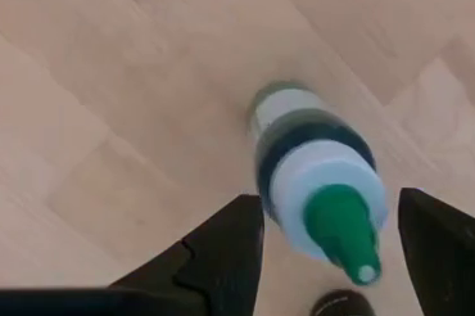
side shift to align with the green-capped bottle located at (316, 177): left by 0.5 cm
